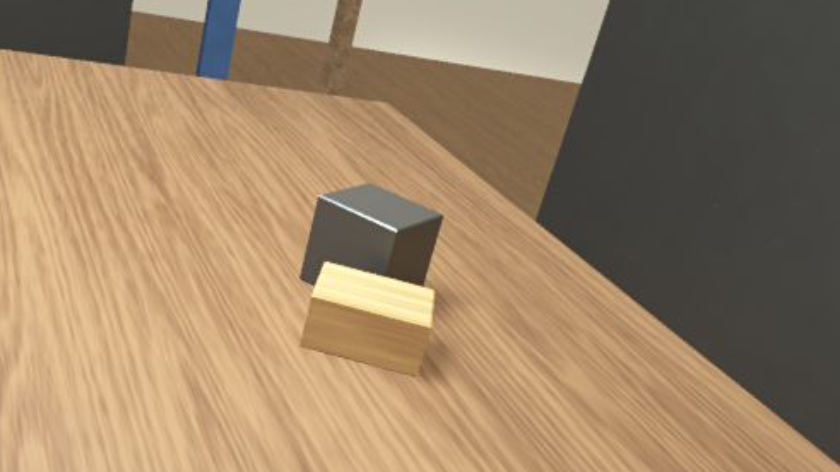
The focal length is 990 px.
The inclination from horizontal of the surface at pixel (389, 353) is 90 deg.
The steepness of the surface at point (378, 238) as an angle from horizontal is 90 deg.
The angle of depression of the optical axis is 19 deg.
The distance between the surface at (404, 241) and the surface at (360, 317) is 7.4cm.
